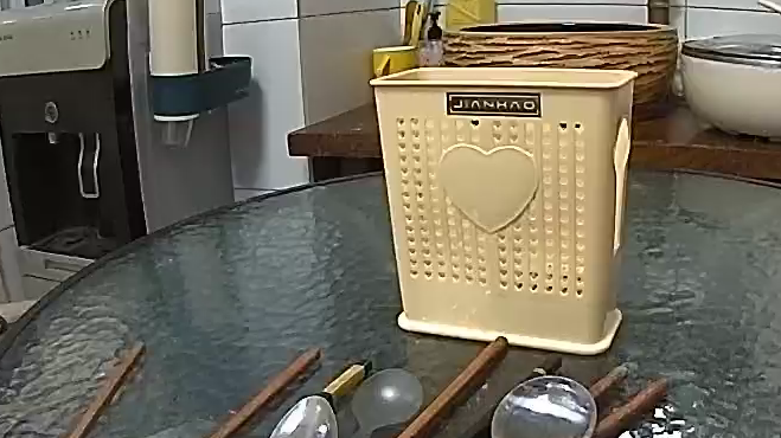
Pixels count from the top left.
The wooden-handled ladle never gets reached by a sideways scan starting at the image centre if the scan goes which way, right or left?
left
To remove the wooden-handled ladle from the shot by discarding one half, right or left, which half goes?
right
